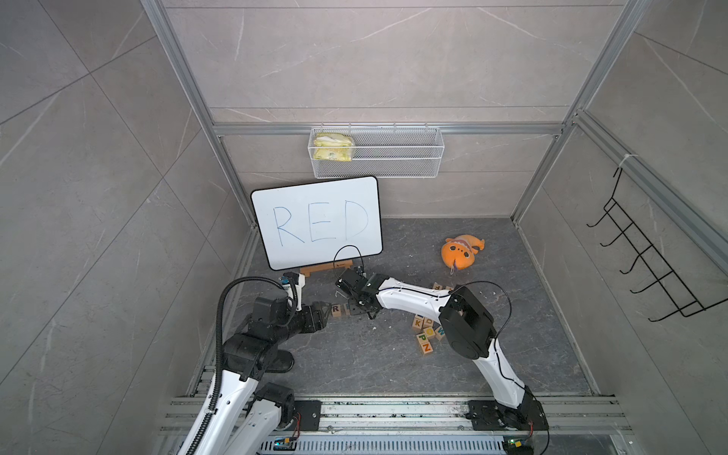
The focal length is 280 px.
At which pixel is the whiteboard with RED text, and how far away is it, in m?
(300, 225), 0.946 m
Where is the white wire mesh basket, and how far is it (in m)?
(420, 156), 0.901 m
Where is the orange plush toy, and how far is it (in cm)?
(459, 253), 100.9 cm
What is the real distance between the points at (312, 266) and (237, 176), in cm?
47.5
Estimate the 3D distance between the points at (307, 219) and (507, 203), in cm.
87.0
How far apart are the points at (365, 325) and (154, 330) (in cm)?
58.3
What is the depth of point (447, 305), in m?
0.56
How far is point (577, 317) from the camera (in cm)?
92.0
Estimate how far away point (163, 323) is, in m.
0.75
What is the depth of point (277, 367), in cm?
80.5
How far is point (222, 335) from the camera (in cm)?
50.2
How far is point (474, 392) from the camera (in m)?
0.80
